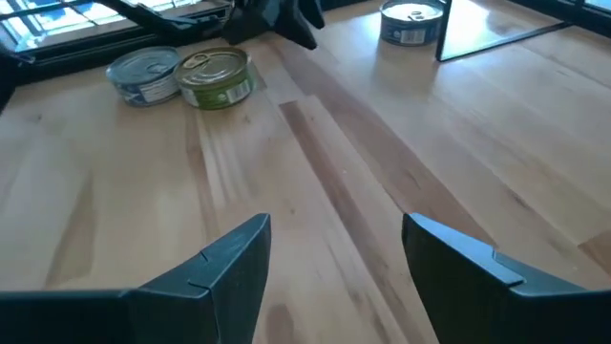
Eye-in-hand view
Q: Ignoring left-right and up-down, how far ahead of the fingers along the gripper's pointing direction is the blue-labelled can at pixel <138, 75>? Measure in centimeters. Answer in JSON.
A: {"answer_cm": 27.1}
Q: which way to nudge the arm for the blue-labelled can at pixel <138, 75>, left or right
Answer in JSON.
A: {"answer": "left"}
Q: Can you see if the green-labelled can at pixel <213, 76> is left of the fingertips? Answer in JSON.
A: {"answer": true}
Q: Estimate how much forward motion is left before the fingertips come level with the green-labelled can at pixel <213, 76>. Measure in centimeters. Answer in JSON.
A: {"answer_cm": 25.1}
